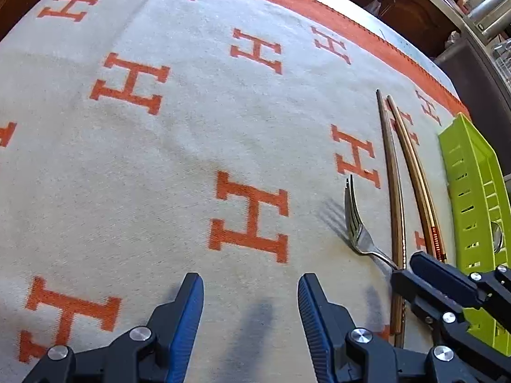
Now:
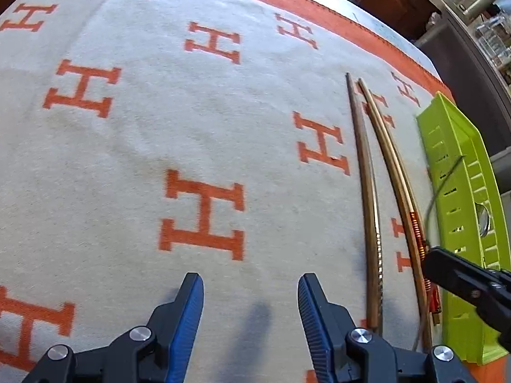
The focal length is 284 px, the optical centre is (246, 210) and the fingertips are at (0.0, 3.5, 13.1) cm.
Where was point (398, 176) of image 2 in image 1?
[421, 192]
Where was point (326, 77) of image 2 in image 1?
[358, 92]
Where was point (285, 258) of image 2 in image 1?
[323, 264]
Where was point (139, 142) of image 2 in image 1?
[189, 142]
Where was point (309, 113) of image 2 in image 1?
[344, 127]
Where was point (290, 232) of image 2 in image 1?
[328, 239]
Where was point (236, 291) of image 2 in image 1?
[279, 292]
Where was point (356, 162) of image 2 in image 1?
[386, 176]
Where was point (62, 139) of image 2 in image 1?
[111, 132]
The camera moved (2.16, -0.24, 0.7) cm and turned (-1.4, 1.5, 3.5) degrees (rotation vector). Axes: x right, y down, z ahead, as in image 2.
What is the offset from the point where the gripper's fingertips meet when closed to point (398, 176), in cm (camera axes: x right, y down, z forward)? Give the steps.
In image 1: (421, 192)
Lens distortion: too large to triangulate
Estimated depth ~ 22.5 cm
Right of the camera ~ 13.5 cm
Down from the camera ~ -3.0 cm
Offset = (right, down, depth) - fingertips = (13.5, -3.0, 22.5) - (0.0, 3.5, 13.1) = (13.5, -6.5, 9.4) cm
Is that point where the fingertips would close? no
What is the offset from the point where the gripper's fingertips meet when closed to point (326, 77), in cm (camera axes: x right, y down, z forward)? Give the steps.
In image 1: (358, 92)
Lens distortion: too large to triangulate
Estimated depth ~ 24.2 cm
Right of the camera ~ 7.6 cm
Down from the camera ~ -12.7 cm
Offset = (right, down, depth) - fingertips = (7.6, -12.7, 24.2) - (0.0, 3.5, 13.1) = (7.6, -16.2, 11.1) cm
Is that point where the fingertips would close? no
